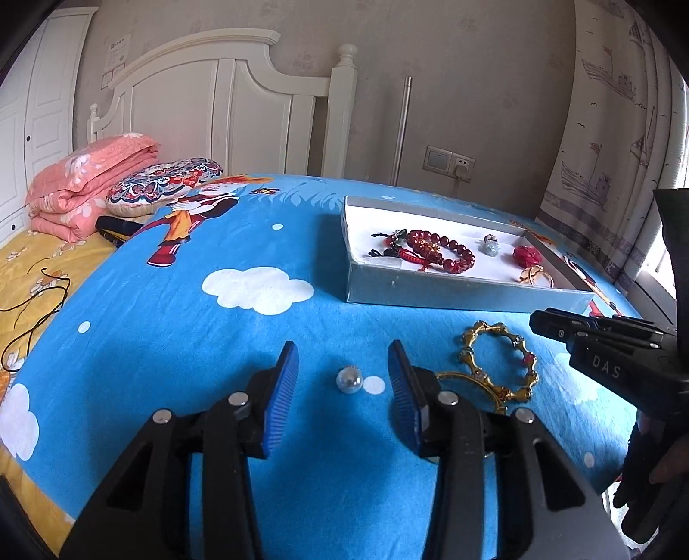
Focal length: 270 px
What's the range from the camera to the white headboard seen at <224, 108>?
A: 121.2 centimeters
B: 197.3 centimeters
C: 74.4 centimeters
C
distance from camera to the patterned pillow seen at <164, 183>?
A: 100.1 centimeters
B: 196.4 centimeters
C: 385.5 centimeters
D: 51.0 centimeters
D
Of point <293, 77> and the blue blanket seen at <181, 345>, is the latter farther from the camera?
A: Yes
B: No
B
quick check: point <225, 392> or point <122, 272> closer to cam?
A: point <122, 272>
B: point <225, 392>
B
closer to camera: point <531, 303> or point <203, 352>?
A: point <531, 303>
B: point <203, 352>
B
